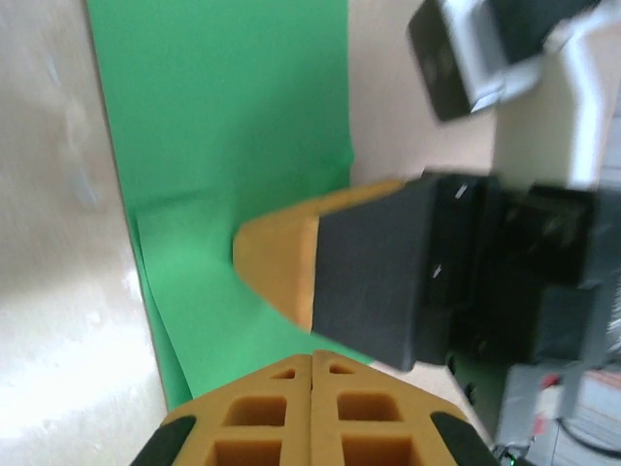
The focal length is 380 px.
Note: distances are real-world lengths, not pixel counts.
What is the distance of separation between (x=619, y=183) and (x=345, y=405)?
65.2cm

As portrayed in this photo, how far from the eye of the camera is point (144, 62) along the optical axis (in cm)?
10.7

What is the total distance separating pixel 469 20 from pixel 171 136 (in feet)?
0.32

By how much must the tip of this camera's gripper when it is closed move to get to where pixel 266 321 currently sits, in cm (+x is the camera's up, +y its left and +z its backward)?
(-0.4, 1.8, -6.4)

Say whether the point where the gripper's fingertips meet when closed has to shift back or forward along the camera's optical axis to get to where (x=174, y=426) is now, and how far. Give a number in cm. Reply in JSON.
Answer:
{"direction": "back", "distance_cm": 3.3}

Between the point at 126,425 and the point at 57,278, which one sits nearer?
the point at 57,278

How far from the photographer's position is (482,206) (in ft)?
0.37

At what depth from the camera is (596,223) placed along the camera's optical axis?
8.3 centimetres

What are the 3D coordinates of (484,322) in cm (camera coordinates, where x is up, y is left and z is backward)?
(-2.6, -5.1, -10.8)

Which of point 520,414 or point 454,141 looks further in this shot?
point 454,141

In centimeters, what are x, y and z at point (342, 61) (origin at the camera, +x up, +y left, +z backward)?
(7.0, -1.5, -15.7)

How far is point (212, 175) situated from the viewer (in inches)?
5.04

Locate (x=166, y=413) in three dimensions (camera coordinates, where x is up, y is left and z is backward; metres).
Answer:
(-0.065, 0.050, -0.134)

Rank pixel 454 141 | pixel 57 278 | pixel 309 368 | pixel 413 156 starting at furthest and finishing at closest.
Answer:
1. pixel 454 141
2. pixel 413 156
3. pixel 57 278
4. pixel 309 368

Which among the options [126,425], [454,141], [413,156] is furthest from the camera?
[454,141]

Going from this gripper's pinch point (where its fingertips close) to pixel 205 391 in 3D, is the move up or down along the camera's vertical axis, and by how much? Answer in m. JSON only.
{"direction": "down", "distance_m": 0.027}

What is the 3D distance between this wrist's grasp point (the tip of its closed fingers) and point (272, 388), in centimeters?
2.2

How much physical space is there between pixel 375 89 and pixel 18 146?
0.14 meters

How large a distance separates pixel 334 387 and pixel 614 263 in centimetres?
6.9

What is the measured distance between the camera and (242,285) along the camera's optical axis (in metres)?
0.15

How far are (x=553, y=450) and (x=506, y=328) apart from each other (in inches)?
31.09

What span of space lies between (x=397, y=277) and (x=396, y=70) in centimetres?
11.6

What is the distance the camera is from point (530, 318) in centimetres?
9.0

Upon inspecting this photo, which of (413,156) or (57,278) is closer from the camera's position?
(57,278)

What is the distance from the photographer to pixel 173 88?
114mm

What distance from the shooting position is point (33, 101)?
92mm

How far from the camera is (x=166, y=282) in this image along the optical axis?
125mm
